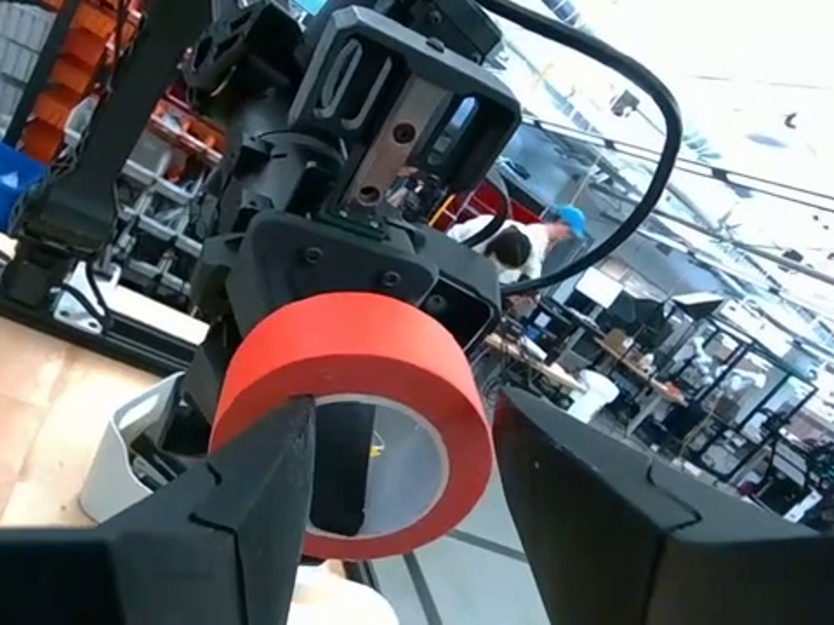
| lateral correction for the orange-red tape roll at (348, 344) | left: 1 centimetre |
